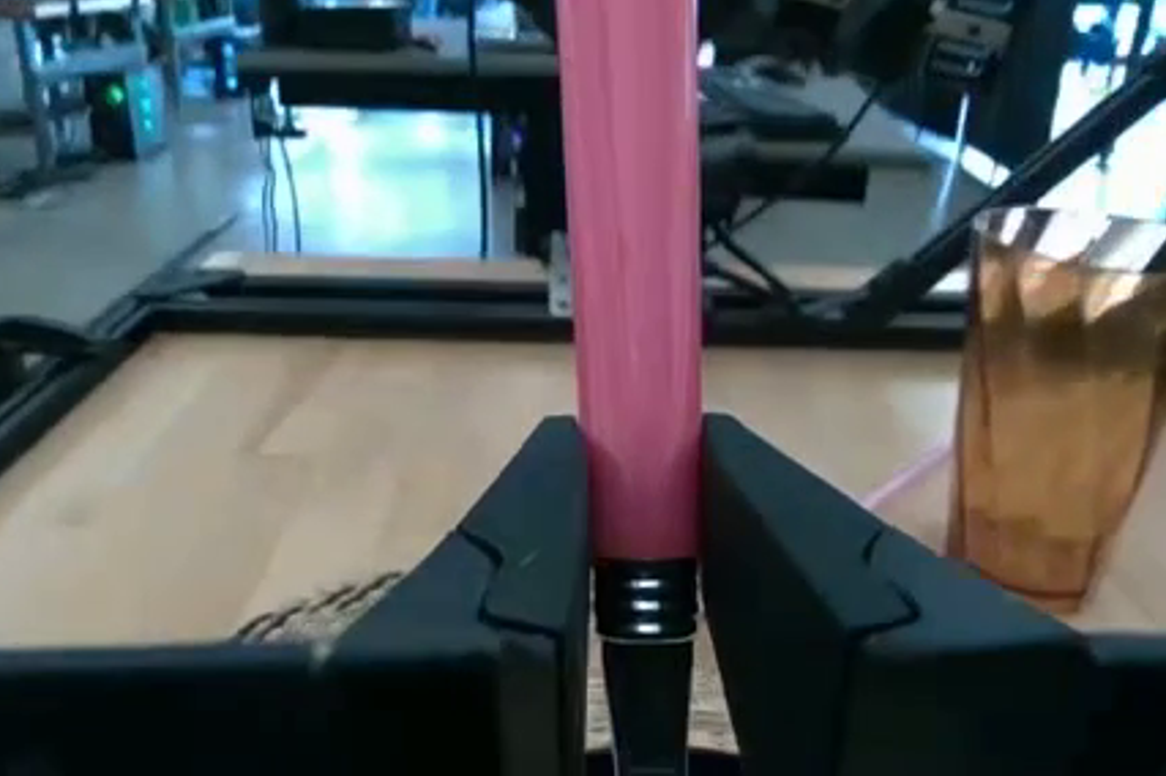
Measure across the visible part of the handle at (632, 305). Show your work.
True span ≈ 1.4 cm
Edge pixels: (573, 307), (699, 304)
Apparent span = √((699 − 573)² + (307 − 304)²) = 126 px
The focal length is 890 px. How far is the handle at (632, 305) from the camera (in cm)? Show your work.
Depth = focal length × true span ÷ apparent span = 890 × 1.4 ÷ 126 = 9.9 cm
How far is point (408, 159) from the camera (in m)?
4.136
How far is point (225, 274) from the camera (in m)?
0.678
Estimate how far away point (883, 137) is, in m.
0.981
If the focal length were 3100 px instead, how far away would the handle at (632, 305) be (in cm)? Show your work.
Depth = focal length × true span ÷ apparent span = 3100 × 1.4 ÷ 126 = 34.4 cm
